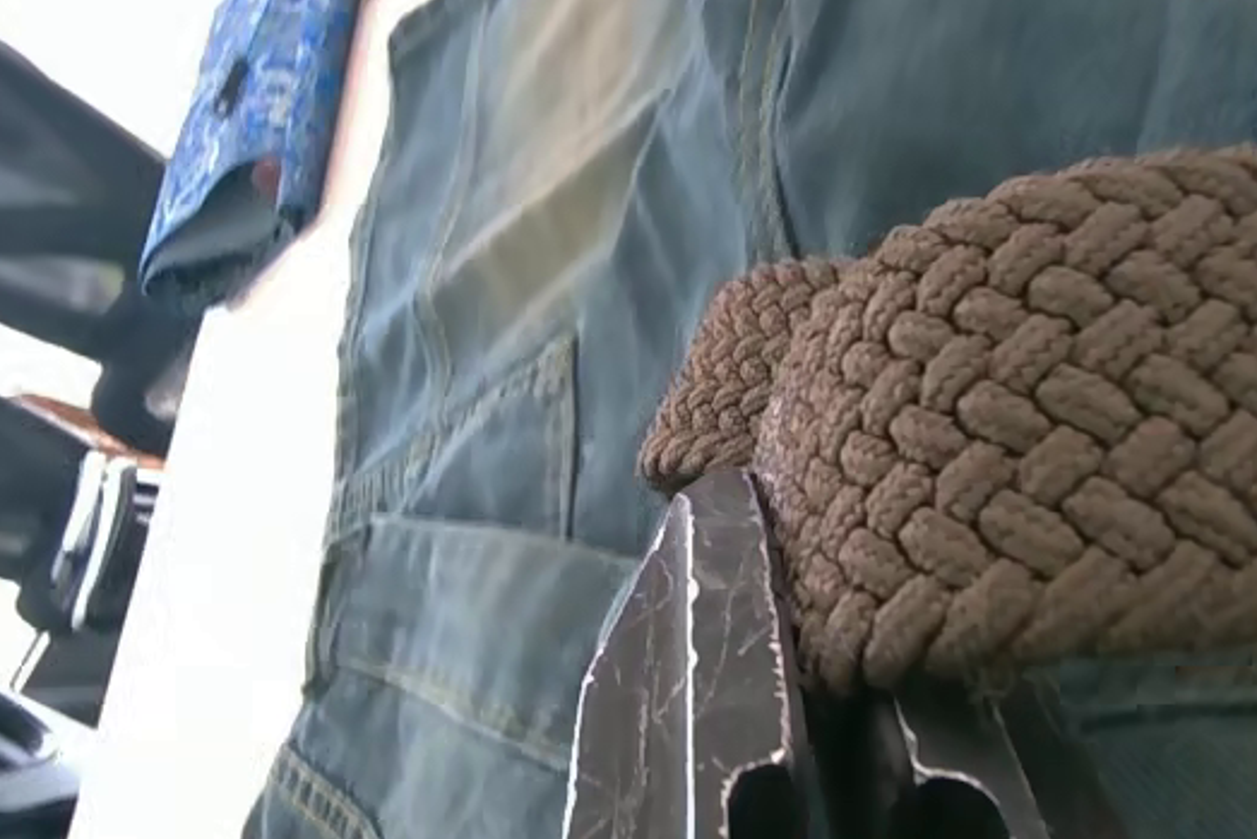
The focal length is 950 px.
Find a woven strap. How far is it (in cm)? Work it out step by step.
Position in the image: (1116, 407)
Endpoints: (1040, 177), (1089, 655)
Span in the image = sqrt((1089 - 1040)^2 + (655 - 177)^2) = 481 px
Actual span: about 3.3 cm
Distance = focal length * actual span / span in the image = 950 * 3.3 / 481 = 6.5 cm
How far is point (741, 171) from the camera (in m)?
0.192
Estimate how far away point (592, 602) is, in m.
0.198
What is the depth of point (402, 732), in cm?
24.0
